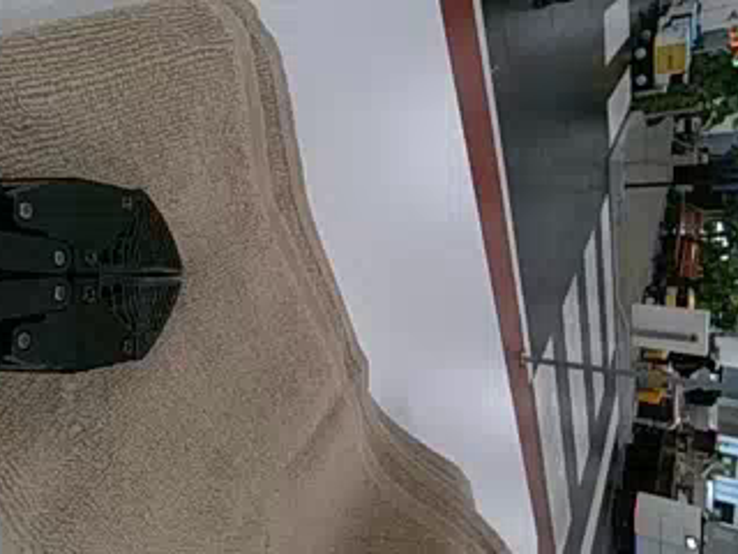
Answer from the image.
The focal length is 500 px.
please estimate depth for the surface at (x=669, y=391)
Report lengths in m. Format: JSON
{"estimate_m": 7.9}
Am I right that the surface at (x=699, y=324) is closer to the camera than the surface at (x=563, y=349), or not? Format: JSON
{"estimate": false}
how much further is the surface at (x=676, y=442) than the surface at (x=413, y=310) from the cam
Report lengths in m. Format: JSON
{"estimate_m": 8.1}
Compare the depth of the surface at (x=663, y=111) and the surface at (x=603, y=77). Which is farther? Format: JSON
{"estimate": "surface at (x=663, y=111)"}
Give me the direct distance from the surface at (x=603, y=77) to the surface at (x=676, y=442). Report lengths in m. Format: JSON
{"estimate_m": 6.3}
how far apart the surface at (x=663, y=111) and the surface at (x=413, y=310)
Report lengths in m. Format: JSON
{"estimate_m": 8.7}
